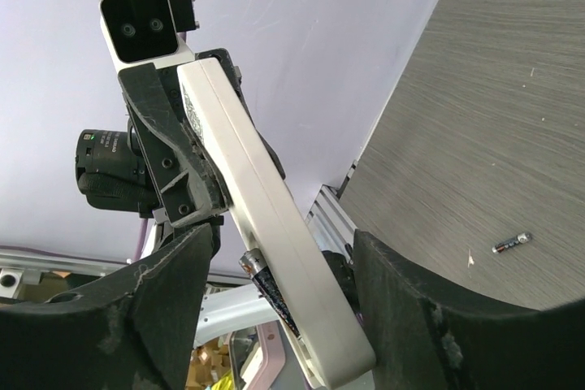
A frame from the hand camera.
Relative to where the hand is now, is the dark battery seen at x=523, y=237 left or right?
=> right
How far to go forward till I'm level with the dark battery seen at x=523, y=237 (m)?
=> ~0.131 meters
